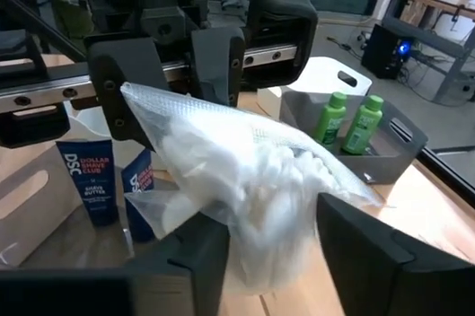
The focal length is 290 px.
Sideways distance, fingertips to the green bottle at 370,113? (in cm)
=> right: 17.1 cm
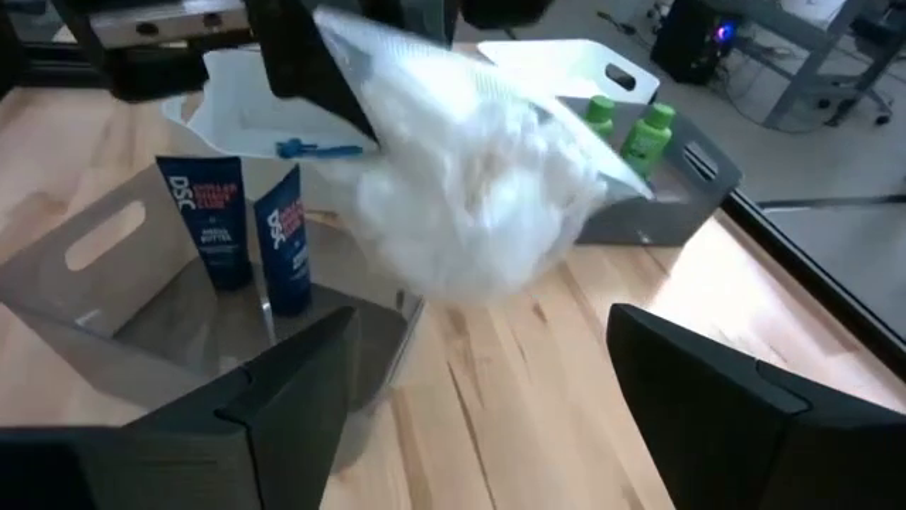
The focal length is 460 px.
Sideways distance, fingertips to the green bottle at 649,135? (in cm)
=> right: 17.9 cm
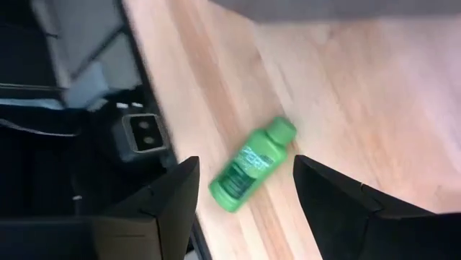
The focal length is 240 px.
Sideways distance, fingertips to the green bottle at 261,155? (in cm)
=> right: 1.6 cm
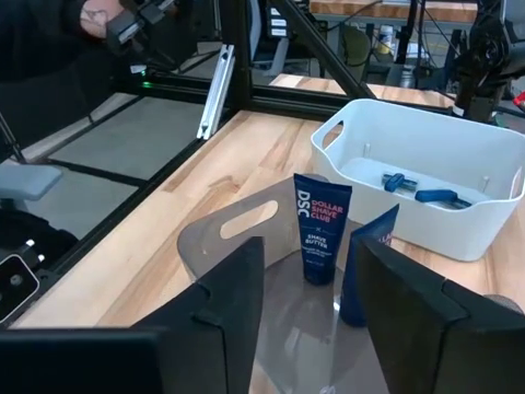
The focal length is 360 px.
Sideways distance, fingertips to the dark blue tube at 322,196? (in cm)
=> right: 1.8 cm
